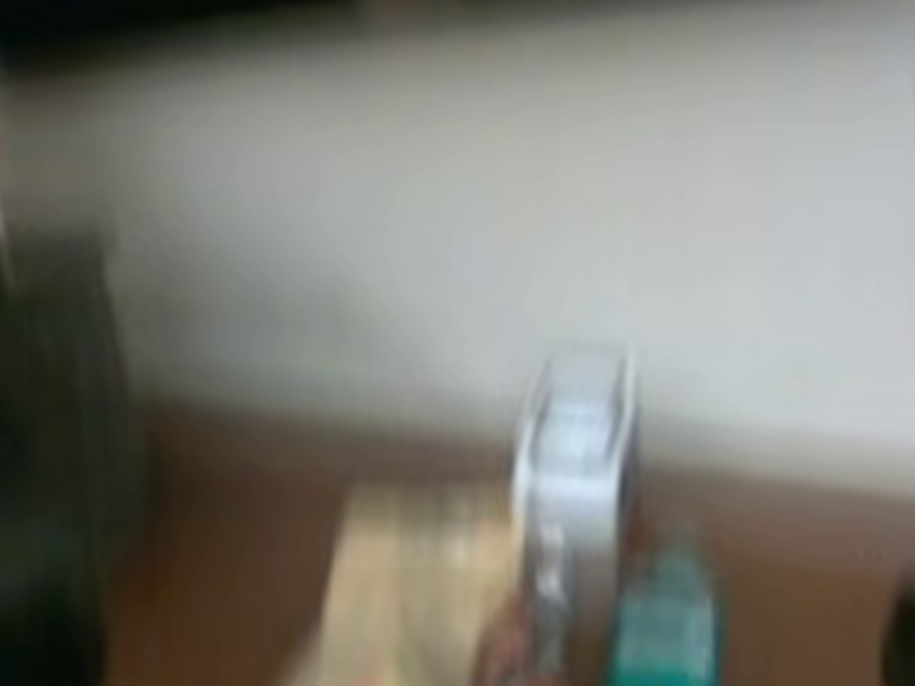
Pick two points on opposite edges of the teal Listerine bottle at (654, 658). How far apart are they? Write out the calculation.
Real span: about 6.8 cm
Edges: (612, 658), (718, 658)
Span in the image = 718 - 612 = 106 px
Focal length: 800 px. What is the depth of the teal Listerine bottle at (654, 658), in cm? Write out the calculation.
Depth = focal length * real span / span in the image = 800 * 6.8 / 106 = 51.3 cm
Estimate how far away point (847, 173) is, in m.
0.579
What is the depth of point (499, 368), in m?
0.789
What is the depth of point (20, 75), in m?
0.932
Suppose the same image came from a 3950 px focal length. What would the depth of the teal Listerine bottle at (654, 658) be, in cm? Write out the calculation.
Depth = focal length * real span / span in the image = 3950 * 6.8 / 106 = 253.4 cm
